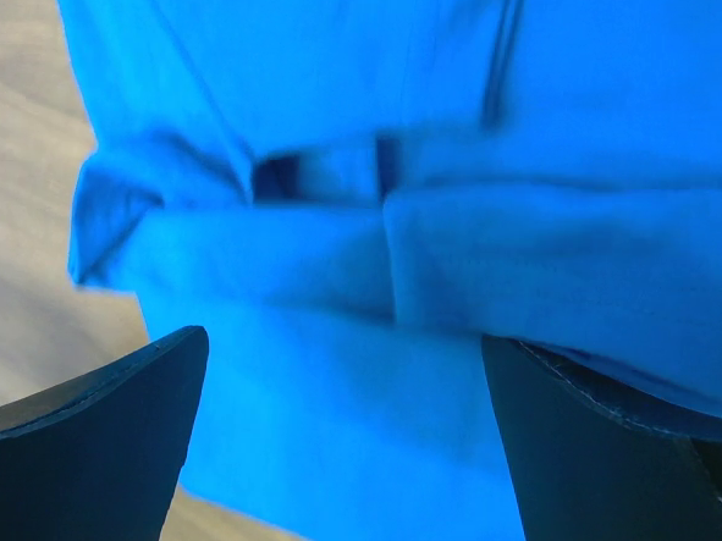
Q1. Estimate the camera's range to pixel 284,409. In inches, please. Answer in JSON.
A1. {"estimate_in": 7.7}

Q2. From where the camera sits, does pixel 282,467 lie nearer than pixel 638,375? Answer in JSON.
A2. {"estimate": false}

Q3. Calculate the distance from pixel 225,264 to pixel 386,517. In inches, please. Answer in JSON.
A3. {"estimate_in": 4.6}

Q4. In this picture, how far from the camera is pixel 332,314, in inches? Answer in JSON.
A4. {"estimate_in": 6.6}

